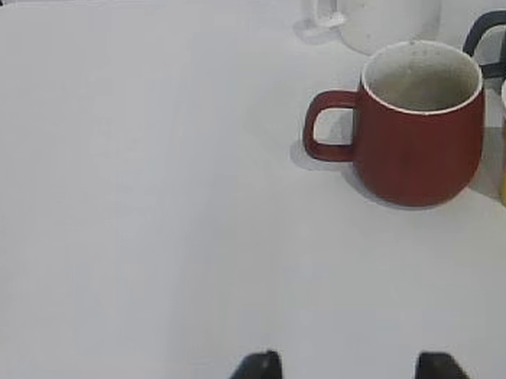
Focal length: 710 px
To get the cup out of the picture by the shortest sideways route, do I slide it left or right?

right

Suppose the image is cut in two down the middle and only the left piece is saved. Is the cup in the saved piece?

no

